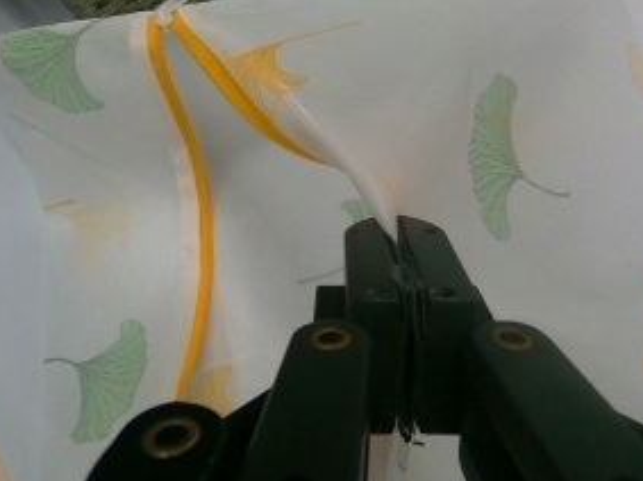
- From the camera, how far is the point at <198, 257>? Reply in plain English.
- The camera is 9.8 inches from the point at <198, 257>.
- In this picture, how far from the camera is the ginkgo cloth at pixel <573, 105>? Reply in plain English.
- Approximately 10.0 inches.
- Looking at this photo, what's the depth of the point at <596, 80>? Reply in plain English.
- 10.2 inches, roughly.
